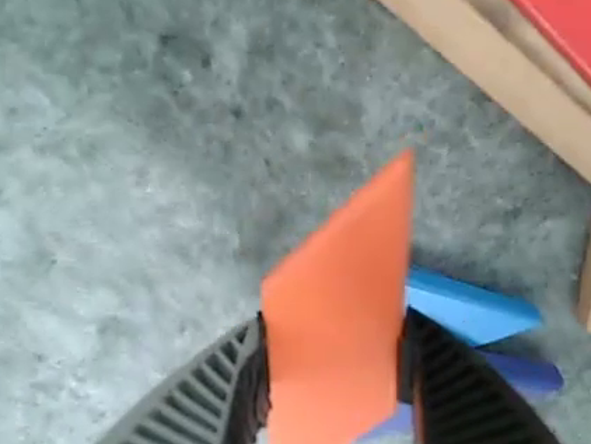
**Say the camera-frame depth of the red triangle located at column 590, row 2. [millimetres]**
Its depth is about 116 mm.

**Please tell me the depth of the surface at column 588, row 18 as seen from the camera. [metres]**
0.118 m.

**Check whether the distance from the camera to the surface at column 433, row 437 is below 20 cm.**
Yes.

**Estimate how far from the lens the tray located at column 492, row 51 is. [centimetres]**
Close to 12.5 cm.

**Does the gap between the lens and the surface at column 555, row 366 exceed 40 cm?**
No.

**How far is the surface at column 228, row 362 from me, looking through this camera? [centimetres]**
It's about 11.1 cm away.

